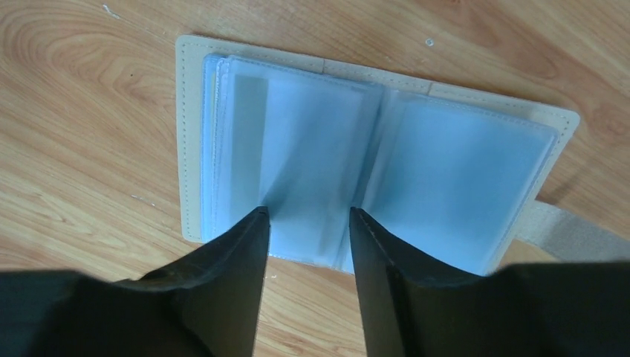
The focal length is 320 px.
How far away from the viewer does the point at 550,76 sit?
125mm

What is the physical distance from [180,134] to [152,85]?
0.02 m

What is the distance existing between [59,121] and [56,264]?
0.319 ft

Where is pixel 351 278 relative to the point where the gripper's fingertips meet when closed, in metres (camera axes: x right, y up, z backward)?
(0.028, -0.039, -0.030)

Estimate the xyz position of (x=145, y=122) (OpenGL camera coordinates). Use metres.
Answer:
(-0.077, 0.025, -0.146)

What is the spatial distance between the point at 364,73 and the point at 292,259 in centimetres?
10.0

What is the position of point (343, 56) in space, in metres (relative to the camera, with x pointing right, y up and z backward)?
(0.013, 0.048, -0.127)

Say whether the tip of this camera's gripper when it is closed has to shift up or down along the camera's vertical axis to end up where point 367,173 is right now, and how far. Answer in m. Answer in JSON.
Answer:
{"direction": "up", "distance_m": 0.019}

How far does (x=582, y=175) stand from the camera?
0.14 meters

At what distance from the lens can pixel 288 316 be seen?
0.20 metres

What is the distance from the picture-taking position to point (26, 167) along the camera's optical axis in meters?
0.16

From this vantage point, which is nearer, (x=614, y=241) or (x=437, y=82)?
(x=437, y=82)

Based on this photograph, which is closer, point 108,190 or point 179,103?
point 179,103

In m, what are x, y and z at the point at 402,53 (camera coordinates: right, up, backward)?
(0.036, 0.048, -0.125)

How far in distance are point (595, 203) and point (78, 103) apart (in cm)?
24.4

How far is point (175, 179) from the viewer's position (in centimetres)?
15.9

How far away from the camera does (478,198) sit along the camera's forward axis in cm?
14.0

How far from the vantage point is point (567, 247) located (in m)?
0.16

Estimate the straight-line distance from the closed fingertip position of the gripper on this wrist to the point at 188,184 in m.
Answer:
0.06

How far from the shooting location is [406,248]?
0.10m

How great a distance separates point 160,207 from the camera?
16.7 cm

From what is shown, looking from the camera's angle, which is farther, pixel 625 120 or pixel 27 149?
pixel 27 149

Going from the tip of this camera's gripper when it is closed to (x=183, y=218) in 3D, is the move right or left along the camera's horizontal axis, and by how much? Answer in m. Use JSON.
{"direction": "left", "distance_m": 0.062}

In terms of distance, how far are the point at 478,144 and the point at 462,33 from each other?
0.04 m
